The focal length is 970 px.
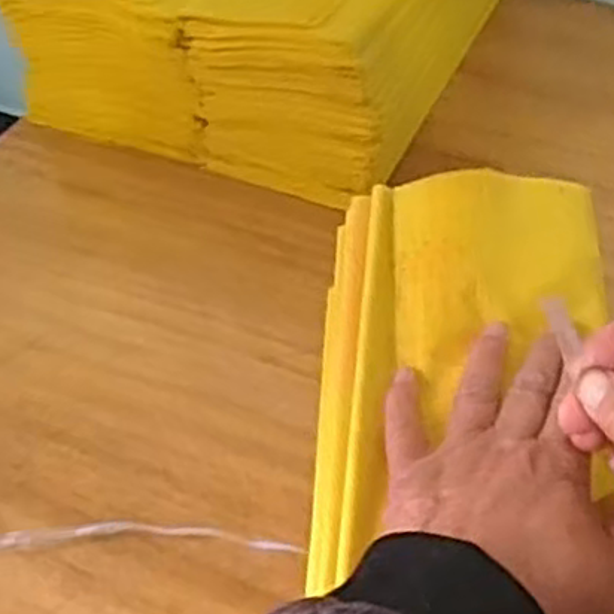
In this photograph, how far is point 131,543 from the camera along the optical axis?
50.0 centimetres

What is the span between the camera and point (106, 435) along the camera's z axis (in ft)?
1.78

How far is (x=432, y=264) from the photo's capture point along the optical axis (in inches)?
17.75

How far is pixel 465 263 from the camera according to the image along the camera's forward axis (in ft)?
1.46

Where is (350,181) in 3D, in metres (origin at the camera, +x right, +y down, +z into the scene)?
(0.028, -0.081, 0.620)

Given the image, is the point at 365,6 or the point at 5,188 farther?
the point at 5,188

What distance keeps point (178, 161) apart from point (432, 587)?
42.7 centimetres

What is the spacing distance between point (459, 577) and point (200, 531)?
0.20m

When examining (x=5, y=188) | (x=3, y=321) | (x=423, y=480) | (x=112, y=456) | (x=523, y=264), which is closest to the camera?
(x=423, y=480)

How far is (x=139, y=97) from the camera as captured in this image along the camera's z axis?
25.83 inches

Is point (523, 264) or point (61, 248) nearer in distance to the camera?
point (523, 264)

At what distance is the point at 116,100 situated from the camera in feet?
2.19

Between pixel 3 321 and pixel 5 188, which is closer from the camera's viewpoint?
pixel 3 321

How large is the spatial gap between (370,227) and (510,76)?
0.30 metres

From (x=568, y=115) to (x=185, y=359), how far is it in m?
0.33

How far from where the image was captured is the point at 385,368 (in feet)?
1.42

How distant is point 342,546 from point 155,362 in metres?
0.22

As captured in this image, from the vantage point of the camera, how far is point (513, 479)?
1.178ft

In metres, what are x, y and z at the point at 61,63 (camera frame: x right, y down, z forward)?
(-0.166, -0.166, 0.663)

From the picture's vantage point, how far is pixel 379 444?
16.10 inches

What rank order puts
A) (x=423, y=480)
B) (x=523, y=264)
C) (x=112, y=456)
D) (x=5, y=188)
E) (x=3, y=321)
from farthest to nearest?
(x=5, y=188), (x=3, y=321), (x=112, y=456), (x=523, y=264), (x=423, y=480)

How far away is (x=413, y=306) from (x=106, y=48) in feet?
1.02

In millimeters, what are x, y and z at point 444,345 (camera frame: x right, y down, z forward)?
(62, 17, 437)
